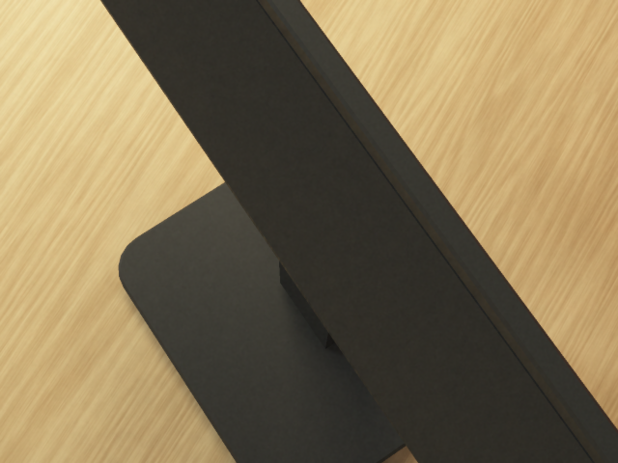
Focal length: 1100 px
how about the surface at (545, 452), is it farther than 13 cm from the camera
(Y/N)
Answer:
Y
Let me know whether the surface at (254, 109) is farther from the camera than 20 cm. (Y/N)
Answer:
Y
I need to know: is the surface at (428, 163) over 200 cm from the camera? (Y/N)
Answer:
N
Find the depth of the surface at (460, 202). Give it in cm. Just the number.
Answer:
77.7
Quick one: depth of the surface at (604, 225) in cm? Just the number.
Answer:
77.4
What depth does the camera see the surface at (597, 276) at in cm? Just the number.
Answer:
76.4
Can you tell how far the surface at (72, 102) is from the camera in cm? Just the number.
Answer:
79.4
What's the 3D distance the surface at (428, 163) to the surface at (604, 225) in cm? Just the number.
Answer:
13.2
